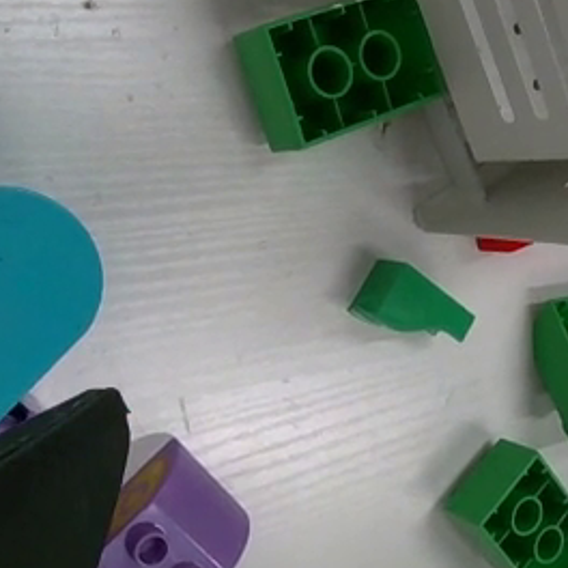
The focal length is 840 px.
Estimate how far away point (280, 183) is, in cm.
23.6
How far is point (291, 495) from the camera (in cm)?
25.0
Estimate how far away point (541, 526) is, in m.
0.281
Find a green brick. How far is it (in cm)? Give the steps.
Position in the image: (508, 502)
Edges: (489, 557), (560, 485)
Apparent size = √((560 − 489)² + (557 − 485)²) = 101 px
Actual size ≈ 3.5 cm
Depth = focal length × actual size ÷ apparent size = 840 × 3.5 ÷ 101 = 29.1 cm
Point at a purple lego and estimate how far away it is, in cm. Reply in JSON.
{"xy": [177, 530], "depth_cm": 21.2}
